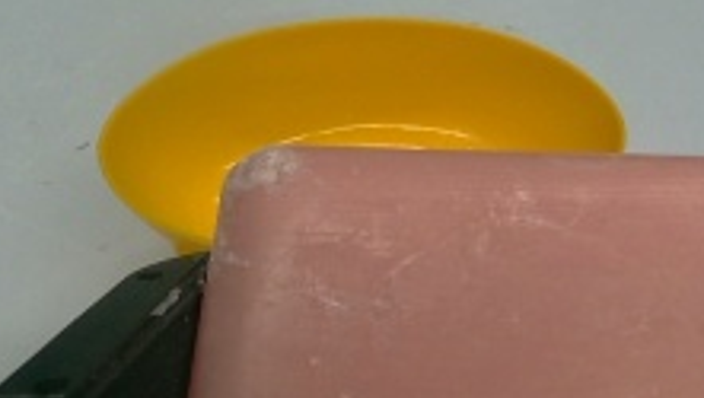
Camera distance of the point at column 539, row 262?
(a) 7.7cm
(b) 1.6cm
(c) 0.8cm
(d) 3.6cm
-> (a)
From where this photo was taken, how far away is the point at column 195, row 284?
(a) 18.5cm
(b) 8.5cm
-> (b)
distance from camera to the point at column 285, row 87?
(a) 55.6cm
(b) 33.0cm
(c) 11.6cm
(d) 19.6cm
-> (d)
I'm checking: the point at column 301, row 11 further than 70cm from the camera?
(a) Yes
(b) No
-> (b)
